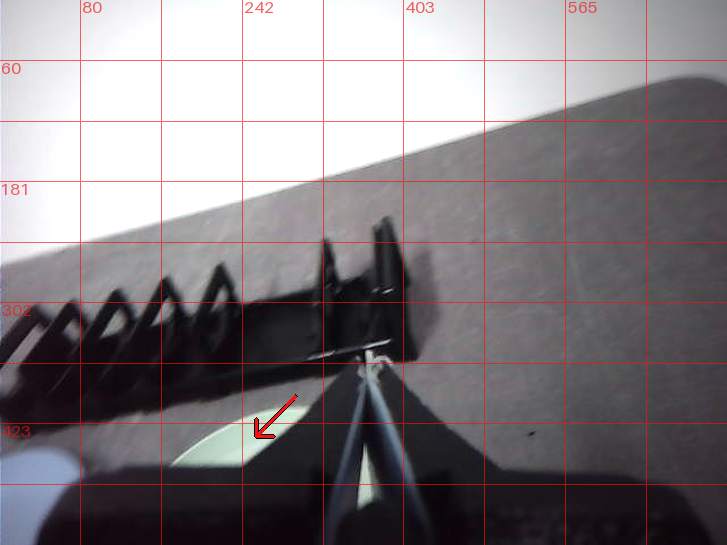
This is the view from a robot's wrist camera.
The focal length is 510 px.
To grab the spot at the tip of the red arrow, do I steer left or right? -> Left.
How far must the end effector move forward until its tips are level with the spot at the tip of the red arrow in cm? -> 21.7 cm.
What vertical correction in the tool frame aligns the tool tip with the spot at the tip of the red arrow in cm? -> 18.9 cm down.
